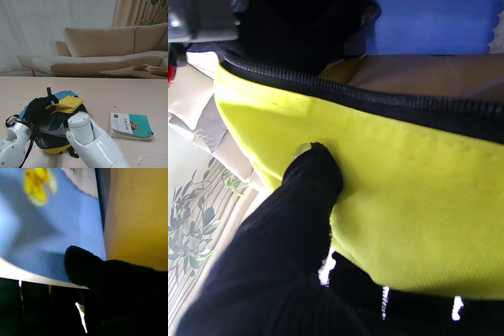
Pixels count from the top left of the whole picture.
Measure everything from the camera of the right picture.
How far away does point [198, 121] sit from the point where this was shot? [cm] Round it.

85 centimetres

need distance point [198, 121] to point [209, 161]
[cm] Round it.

16 centimetres

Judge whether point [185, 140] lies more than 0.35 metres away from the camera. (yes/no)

yes

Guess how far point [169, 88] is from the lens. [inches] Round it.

35 inches

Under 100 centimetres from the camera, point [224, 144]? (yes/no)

yes

